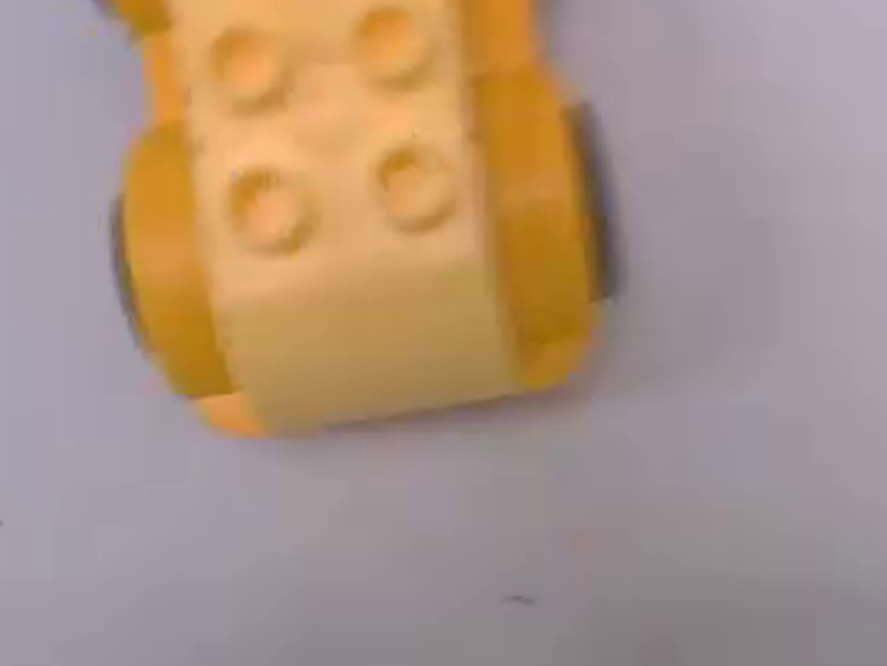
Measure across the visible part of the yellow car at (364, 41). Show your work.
Real span ≈ 5.1 cm
Edge pixels: (143, 75), (539, 15)
Span in the image = √((539 − 143)² + (75 − 15)²) = 401 px
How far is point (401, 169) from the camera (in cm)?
12.6
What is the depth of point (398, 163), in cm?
12.5
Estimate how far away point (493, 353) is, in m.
0.132
